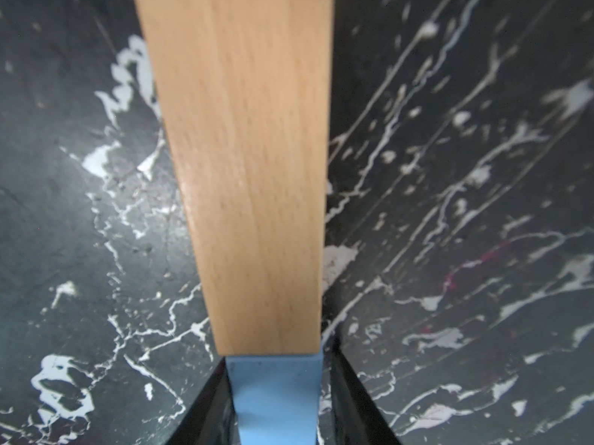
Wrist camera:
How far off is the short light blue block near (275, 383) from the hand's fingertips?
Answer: 19 millimeters.
